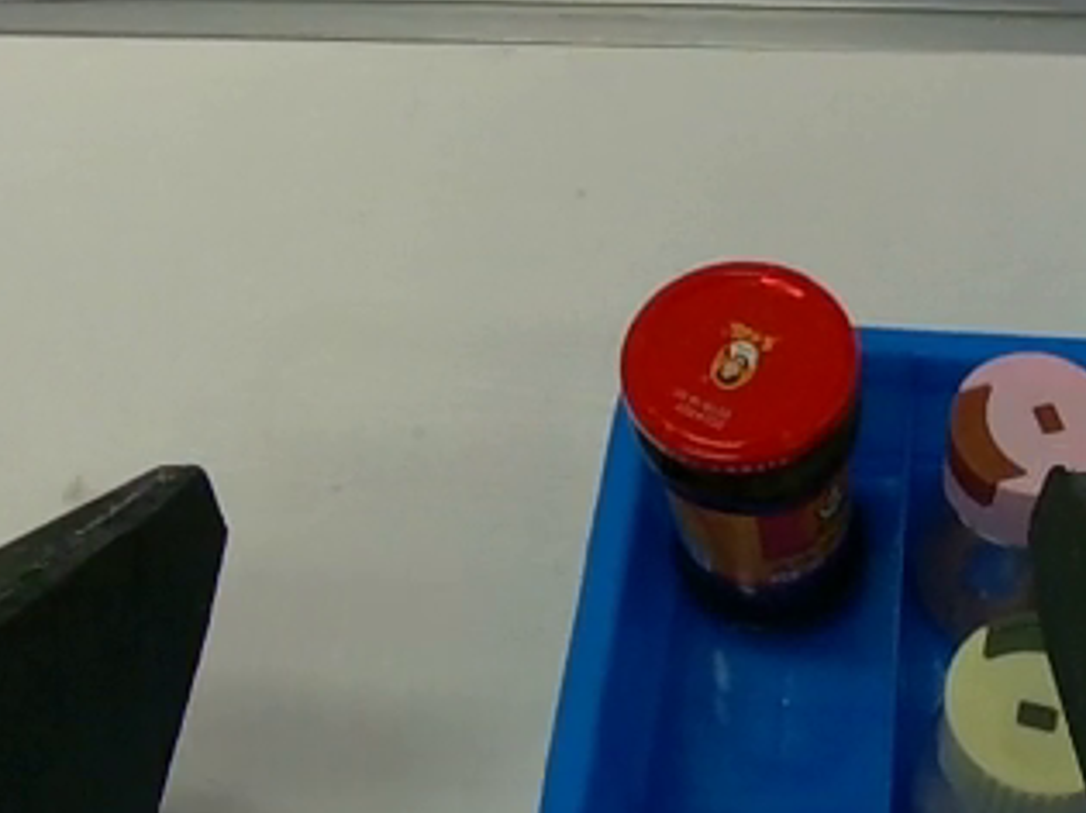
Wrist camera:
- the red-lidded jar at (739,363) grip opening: 5.7 centimeters
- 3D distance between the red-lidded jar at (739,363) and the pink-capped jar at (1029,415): 8.3 centimeters
